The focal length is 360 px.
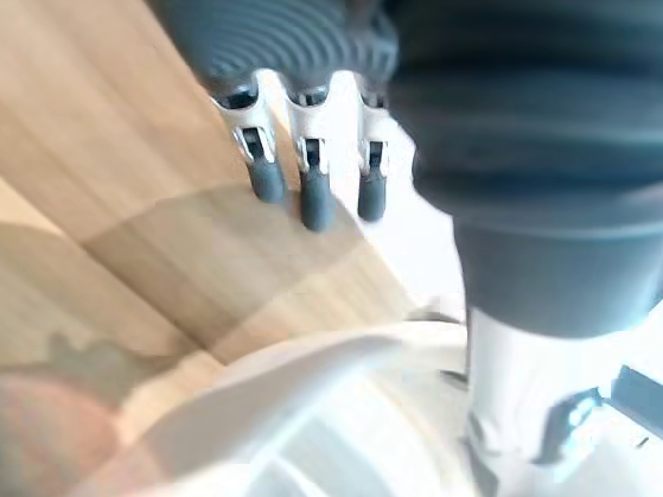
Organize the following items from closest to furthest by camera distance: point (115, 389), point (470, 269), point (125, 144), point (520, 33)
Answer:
point (520, 33) < point (470, 269) < point (115, 389) < point (125, 144)

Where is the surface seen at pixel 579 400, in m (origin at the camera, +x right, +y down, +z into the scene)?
(0.046, 0.028, 0.065)

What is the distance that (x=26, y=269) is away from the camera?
7.9 centimetres

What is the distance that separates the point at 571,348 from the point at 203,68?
0.079 m

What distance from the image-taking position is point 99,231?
12.0cm

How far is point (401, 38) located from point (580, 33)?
19 millimetres

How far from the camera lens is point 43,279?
3.18 inches

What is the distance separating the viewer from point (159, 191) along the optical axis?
12.2 cm

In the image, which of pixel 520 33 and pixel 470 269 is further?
pixel 470 269

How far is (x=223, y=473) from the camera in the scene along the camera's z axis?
7.8 centimetres

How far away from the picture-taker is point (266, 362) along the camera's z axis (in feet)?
0.452

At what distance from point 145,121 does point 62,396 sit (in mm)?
78

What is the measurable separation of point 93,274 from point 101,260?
3.9cm

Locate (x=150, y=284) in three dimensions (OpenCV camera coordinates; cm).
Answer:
(-5.4, 1.0, 10.7)

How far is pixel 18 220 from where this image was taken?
0.109 m

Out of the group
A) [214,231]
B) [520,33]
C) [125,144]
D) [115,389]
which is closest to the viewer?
[520,33]

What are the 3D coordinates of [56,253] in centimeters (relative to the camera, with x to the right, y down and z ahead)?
(-8.7, 0.1, 11.5)

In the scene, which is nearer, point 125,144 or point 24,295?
point 24,295

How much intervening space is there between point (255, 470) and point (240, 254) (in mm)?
86

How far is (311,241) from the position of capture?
152 mm

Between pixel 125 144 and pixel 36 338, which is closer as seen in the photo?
pixel 36 338

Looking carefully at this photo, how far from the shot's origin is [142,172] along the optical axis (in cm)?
11.7

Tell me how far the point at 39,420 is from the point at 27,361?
0.040ft
